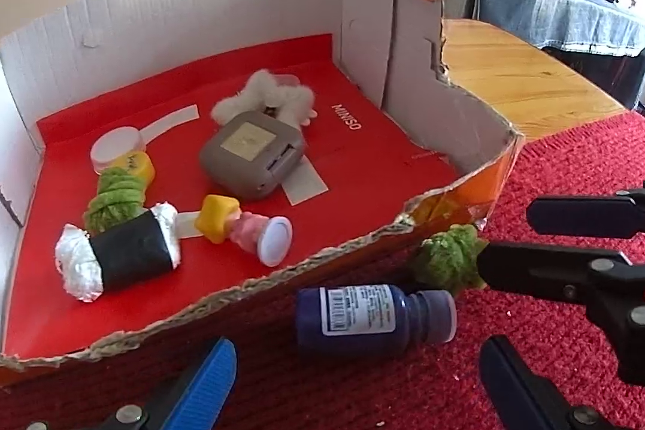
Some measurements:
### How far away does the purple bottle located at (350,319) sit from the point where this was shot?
12 centimeters

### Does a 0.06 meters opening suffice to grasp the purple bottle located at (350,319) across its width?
Yes

